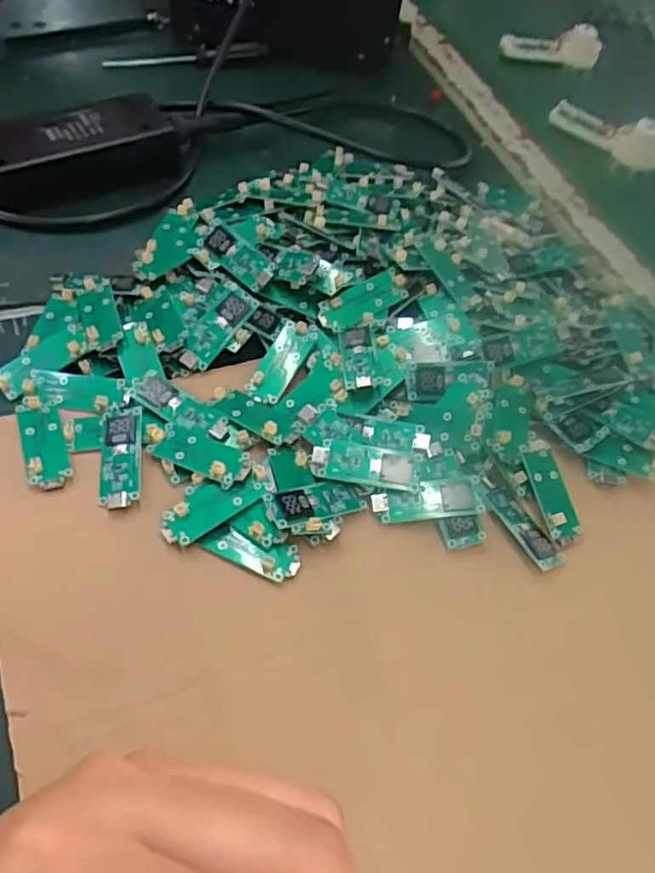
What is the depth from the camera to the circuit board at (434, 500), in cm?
31.2
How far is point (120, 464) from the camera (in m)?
0.306
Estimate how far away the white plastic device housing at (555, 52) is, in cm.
63.0
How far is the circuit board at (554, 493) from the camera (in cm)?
32.4
